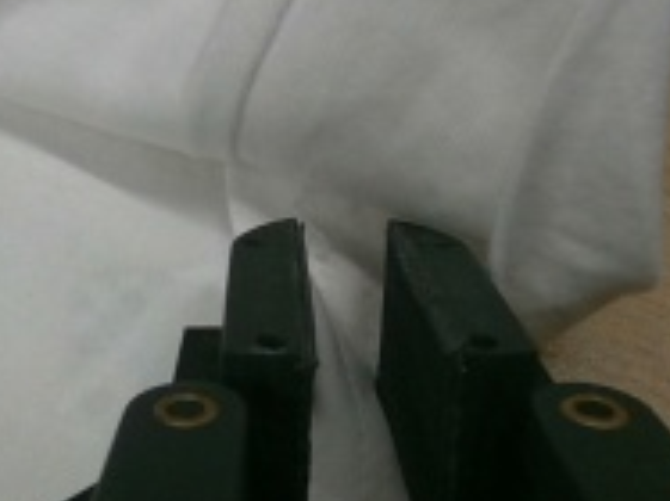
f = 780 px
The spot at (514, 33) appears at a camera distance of 9.8 cm.
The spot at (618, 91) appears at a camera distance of 9.6 cm.
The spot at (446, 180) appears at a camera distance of 10.1 cm.
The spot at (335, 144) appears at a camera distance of 10.5 cm.
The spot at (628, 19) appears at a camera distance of 9.6 cm.
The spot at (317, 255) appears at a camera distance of 11.2 cm.
